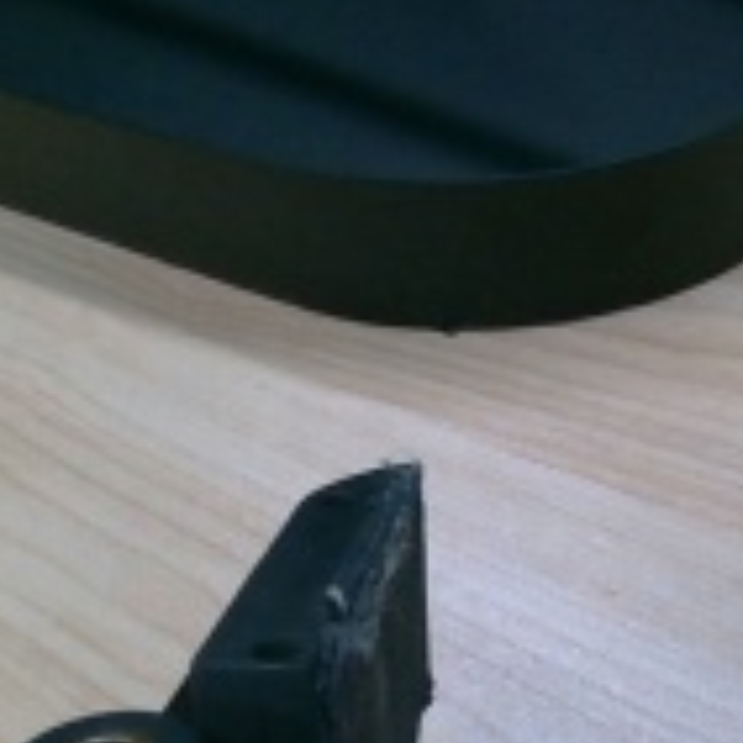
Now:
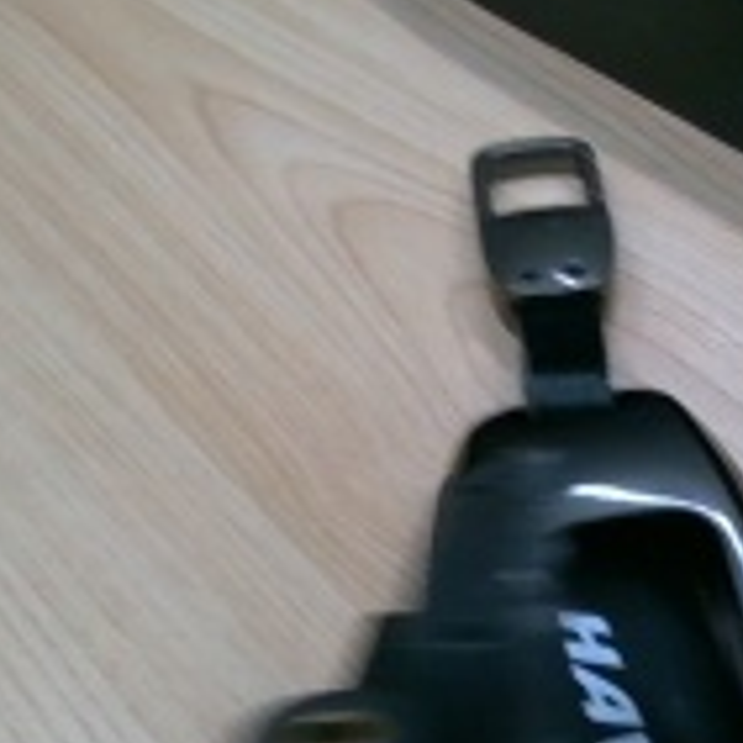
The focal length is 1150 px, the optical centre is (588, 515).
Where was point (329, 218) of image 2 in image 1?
out of view
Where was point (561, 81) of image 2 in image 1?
out of view
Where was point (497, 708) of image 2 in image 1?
on the gripper
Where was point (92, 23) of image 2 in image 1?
out of view
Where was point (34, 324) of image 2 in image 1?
out of view
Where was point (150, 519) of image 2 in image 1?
out of view
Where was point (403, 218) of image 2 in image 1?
out of view
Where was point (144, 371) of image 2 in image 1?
out of view
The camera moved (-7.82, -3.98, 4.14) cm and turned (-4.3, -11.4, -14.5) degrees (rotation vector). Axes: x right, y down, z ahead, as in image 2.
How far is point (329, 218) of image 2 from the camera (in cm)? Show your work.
In image 1: out of view, so can't triangulate
Depth ≈ 19.0 cm
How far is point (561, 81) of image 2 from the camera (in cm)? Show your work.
In image 1: out of view, so can't triangulate
Depth ≈ 21.0 cm
